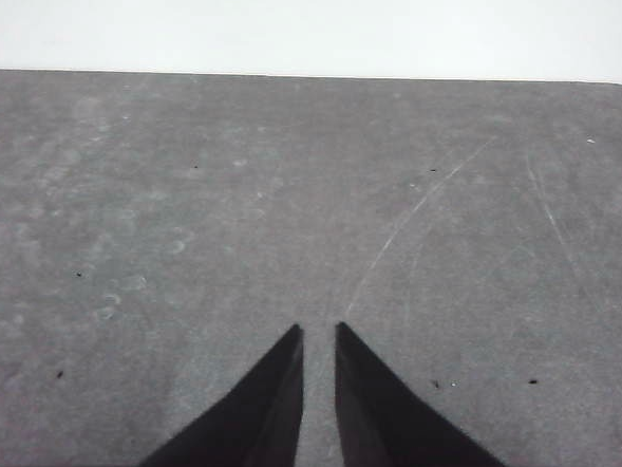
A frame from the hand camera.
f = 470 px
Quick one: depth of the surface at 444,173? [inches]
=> Roughly 17.7 in.
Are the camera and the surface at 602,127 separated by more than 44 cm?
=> Yes.
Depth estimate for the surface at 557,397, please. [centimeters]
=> Roughly 24.6 cm.
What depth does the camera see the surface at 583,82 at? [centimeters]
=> Roughly 68.9 cm.
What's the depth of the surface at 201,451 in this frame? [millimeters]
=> Roughly 71 mm.
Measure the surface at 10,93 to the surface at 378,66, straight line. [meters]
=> Roughly 0.471 m.
